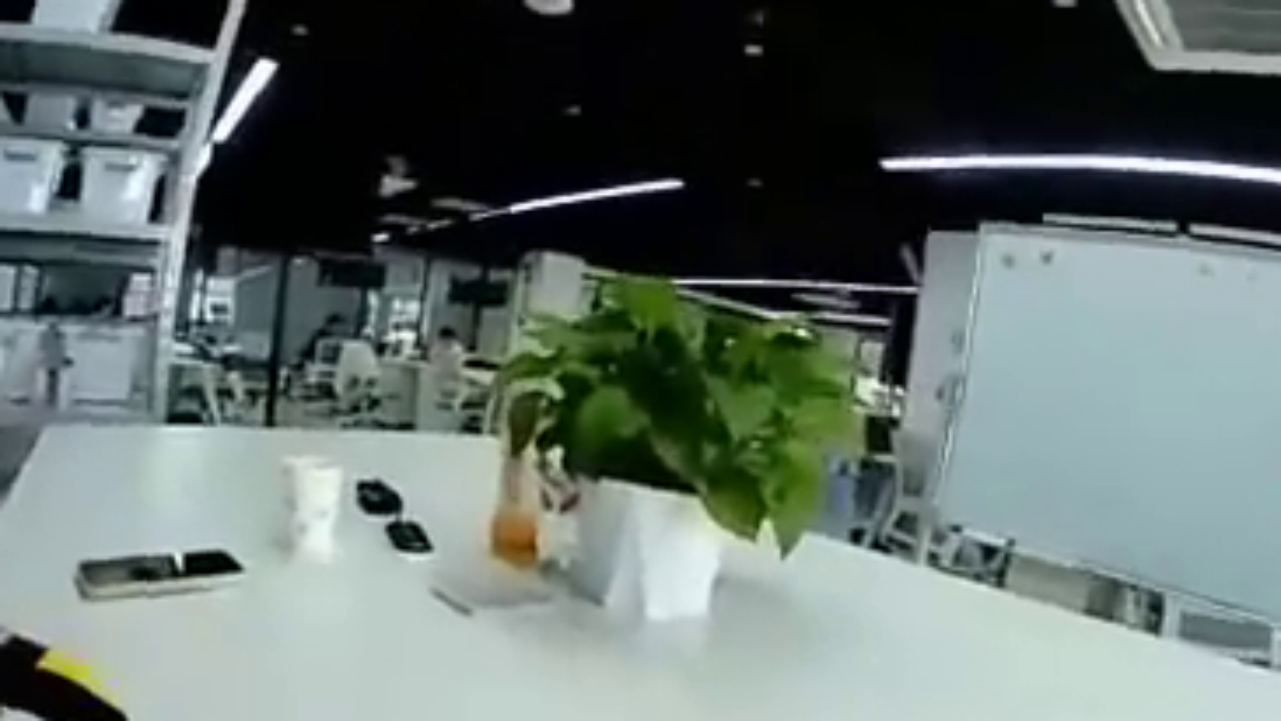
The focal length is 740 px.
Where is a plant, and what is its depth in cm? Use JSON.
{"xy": [659, 393], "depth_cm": 64.2}
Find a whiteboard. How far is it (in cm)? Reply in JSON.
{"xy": [1149, 383], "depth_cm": 102.8}
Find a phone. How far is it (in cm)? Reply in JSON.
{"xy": [131, 575], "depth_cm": 54.2}
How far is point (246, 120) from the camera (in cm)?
424.0
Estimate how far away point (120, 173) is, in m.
1.726
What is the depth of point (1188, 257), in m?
0.964
